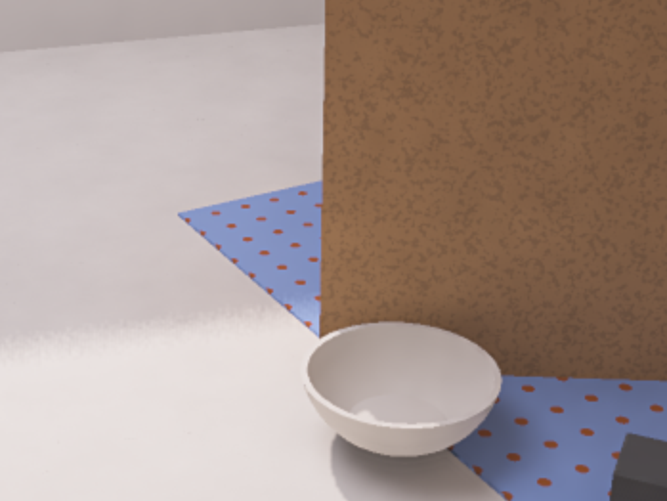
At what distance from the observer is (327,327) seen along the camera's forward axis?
66.0cm

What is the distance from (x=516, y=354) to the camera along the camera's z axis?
66.6cm

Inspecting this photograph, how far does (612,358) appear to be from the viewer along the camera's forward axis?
26.24 inches

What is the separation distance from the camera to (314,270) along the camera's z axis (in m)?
0.76

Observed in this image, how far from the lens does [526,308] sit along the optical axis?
0.66m

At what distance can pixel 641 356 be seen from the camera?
0.67 metres

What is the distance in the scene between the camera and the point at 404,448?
58.5cm

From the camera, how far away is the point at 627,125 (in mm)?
613

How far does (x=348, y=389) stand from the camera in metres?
0.64
